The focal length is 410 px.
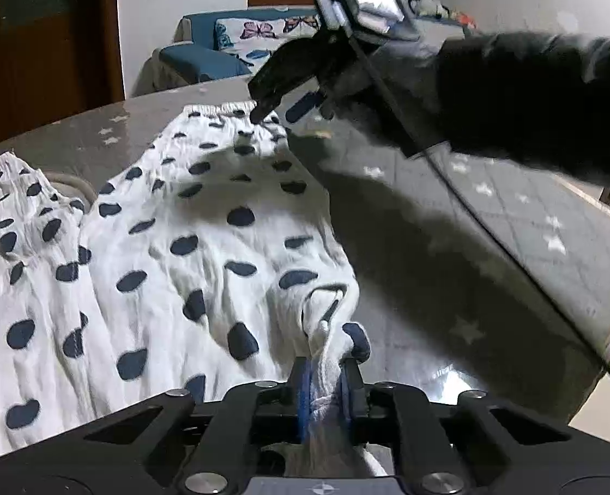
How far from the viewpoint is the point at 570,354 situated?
0.654ft

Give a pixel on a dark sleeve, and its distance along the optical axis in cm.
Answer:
(595, 104), 19.7 cm

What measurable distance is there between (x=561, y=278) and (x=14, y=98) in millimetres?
2522

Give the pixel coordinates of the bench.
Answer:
[459, 268]

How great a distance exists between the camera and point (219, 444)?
0.07 m

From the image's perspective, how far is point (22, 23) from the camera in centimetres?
156.0

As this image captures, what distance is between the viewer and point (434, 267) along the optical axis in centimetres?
25.9

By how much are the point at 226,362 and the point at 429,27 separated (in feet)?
10.03

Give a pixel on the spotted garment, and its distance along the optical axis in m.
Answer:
[148, 257], 0.252 m

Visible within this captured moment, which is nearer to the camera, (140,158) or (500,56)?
(500,56)

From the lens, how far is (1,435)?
0.14 meters

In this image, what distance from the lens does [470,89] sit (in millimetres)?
258

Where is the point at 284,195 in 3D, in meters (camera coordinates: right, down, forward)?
(-0.016, -0.041, 0.318)

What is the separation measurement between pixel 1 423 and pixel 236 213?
21.3cm

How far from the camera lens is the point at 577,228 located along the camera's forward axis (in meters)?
0.31

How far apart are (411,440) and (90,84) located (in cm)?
252.1

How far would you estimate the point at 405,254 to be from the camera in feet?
0.89

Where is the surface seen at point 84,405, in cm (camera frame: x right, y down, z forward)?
(-10.5, 7.2, 15.9)

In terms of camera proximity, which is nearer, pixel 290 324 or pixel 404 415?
pixel 404 415

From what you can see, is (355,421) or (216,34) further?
(216,34)
